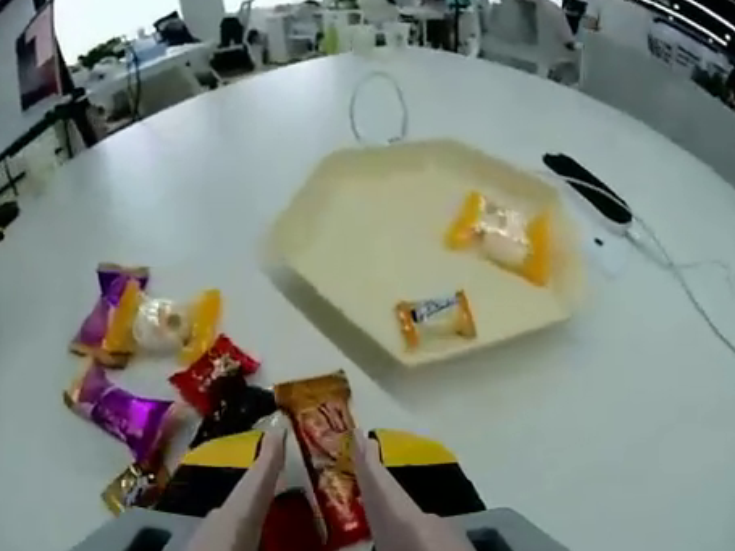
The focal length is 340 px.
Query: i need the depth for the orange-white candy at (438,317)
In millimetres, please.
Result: about 186 millimetres
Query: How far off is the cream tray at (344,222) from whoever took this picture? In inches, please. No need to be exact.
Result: about 10 inches
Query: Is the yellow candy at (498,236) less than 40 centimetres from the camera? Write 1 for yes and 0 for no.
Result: 1
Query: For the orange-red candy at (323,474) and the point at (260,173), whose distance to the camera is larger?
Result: the point at (260,173)
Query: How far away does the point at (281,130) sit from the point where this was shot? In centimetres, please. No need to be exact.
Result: about 39 centimetres
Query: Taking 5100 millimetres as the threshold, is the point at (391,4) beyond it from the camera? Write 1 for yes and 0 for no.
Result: 0
